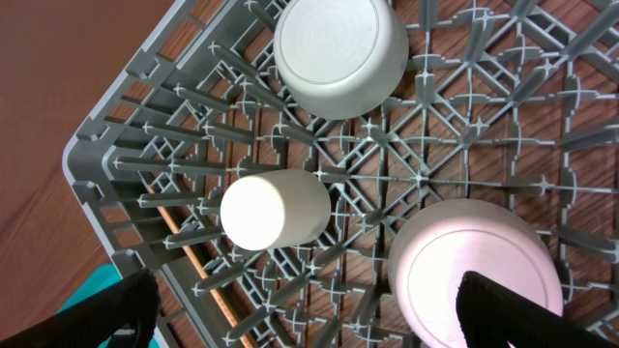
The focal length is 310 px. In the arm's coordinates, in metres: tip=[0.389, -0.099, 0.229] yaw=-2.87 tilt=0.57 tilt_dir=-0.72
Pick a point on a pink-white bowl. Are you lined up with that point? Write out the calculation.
Pink-white bowl: pixel (469, 249)
Going straight down, the gripper lands at: (383, 219)
Gap right in the picture ~ 0.063 m
Gap up in the picture ~ -0.010 m
Picture right, in the arm's axes = (cos(yaw), sin(yaw)) = (cos(-2.87), sin(-2.87)) = (-0.963, -0.268)
Picture up, in the arm's axes = (-sin(yaw), cos(yaw)) = (0.268, -0.963)
Move = gap right * picture right + gap up * picture up = 0.063 * (-0.963, -0.268) + (-0.010) * (0.268, -0.963) = (-0.063, -0.007) m
New position = tip + move = (0.389, -0.099) + (-0.063, -0.007) = (0.326, -0.106) m
Distance to move = sqrt((-0.063)**2 + (-0.007)**2) = 0.063 m
Lined up (within 0.02 m)? 0.063 >= 0.02, so no
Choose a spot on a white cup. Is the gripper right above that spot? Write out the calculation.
White cup: pixel (276, 209)
Going straight down, the gripper lands at: (383, 219)
Gap right in the picture ~ -0.067 m
Gap up in the picture ~ 0.014 m
Picture right, in the arm's axes = (cos(yaw), sin(yaw)) = (cos(-2.87), sin(-2.87)) = (-0.963, -0.268)
Picture up, in the arm's axes = (-sin(yaw), cos(yaw)) = (0.268, -0.963)
Move = gap right * picture right + gap up * picture up = -0.067 * (-0.963, -0.268) + 0.014 * (0.268, -0.963) = (0.068, 0.004) m
New position = tip + move = (0.389, -0.099) + (0.068, 0.004) = (0.457, -0.095) m
Distance to move = sqrt(0.068**2 + 0.004**2) = 0.068 m
Lined up (within 0.02 m)? 0.068 >= 0.02, so no
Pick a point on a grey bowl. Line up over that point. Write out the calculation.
Grey bowl: pixel (338, 53)
Going straight down, the gripper lands at: (383, 219)
Gap right in the picture ~ -0.025 m
Gap up in the picture ~ 0.133 m
Picture right, in the arm's axes = (cos(yaw), sin(yaw)) = (cos(-2.87), sin(-2.87)) = (-0.963, -0.268)
Picture up, in the arm's axes = (-sin(yaw), cos(yaw)) = (0.268, -0.963)
Move = gap right * picture right + gap up * picture up = -0.025 * (-0.963, -0.268) + 0.133 * (0.268, -0.963) = (0.060, -0.121) m
New position = tip + move = (0.389, -0.099) + (0.060, -0.121) = (0.449, -0.220) m
Distance to move = sqrt(0.060**2 + (-0.121)**2) = 0.135 m
Already lined up (within 0.02 m)? 0.135 >= 0.02, so no
